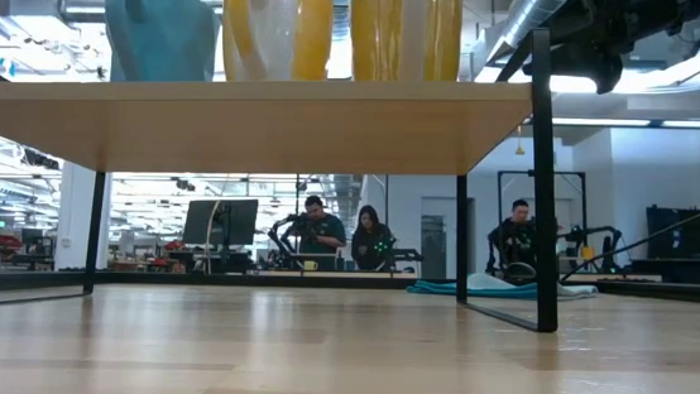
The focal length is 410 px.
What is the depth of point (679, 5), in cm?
38.8
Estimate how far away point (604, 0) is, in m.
0.37
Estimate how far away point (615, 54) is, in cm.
47.5
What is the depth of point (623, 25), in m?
0.41
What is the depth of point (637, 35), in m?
0.42
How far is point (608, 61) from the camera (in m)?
0.49
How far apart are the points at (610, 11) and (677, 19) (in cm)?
8.6
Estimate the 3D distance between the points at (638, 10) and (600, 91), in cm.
11.2
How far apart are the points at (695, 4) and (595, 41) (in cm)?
9.0
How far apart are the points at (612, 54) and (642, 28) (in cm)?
6.7
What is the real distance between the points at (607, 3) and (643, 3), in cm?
6.3
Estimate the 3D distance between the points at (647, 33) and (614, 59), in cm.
5.6
